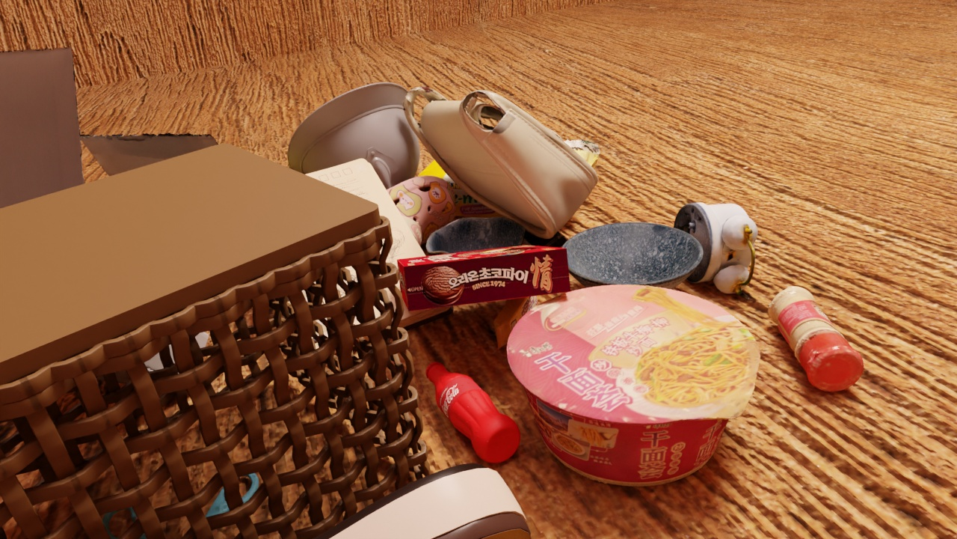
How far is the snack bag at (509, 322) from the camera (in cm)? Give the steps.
Edges: (535, 296), (497, 347)
Real size ≈ 6.2 cm
Size in pixels = sqrt((535 - 497)^2 + (347 - 296)^2) = 64 px
Focal length ≈ 690 px
Depth = focal length * real size / size in pixels = 690 * 6.2 / 64 = 66.8 cm
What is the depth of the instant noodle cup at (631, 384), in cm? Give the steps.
Edges: (507, 362), (759, 362)
Real size ≈ 19.0 cm
Size in pixels = 759 - 507 = 252 px
Depth = focal length * real size / size in pixels = 690 * 19.0 / 252 = 52.0 cm
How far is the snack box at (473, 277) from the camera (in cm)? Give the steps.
Edges: (401, 285), (568, 265)
Real size ≈ 15.3 cm
Size in pixels = sqrt((568 - 401)^2 + (285 - 265)^2) = 168 px
Depth = focal length * real size / size in pixels = 690 * 15.3 / 168 = 62.8 cm
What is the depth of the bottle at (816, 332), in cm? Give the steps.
Edges: (775, 295), (849, 387)
Real size ≈ 9.9 cm
Size in pixels = sqrt((849 - 775)^2 + (387 - 295)^2) = 118 px
Depth = focal length * real size / size in pixels = 690 * 9.9 / 118 = 57.9 cm
